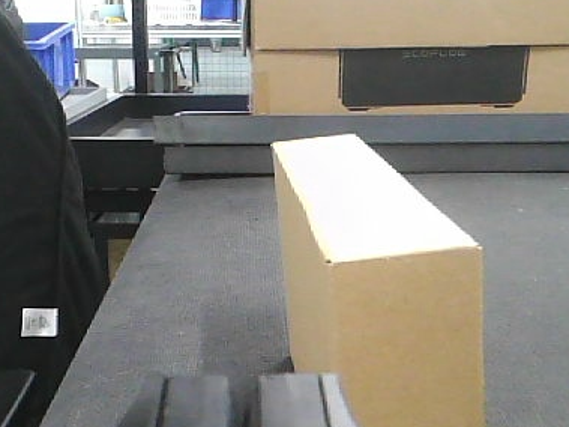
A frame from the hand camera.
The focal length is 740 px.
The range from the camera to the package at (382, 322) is 26.3cm.
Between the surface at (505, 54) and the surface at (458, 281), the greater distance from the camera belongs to the surface at (505, 54).
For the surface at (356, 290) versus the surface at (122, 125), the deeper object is the surface at (122, 125).
